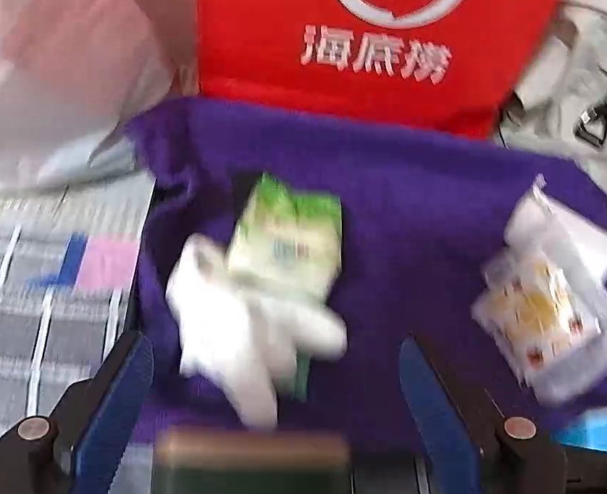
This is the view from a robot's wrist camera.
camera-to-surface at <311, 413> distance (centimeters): 21.7
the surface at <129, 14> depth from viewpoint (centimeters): 22.3
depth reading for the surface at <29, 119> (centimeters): 19.7
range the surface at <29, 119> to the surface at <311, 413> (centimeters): 21.4
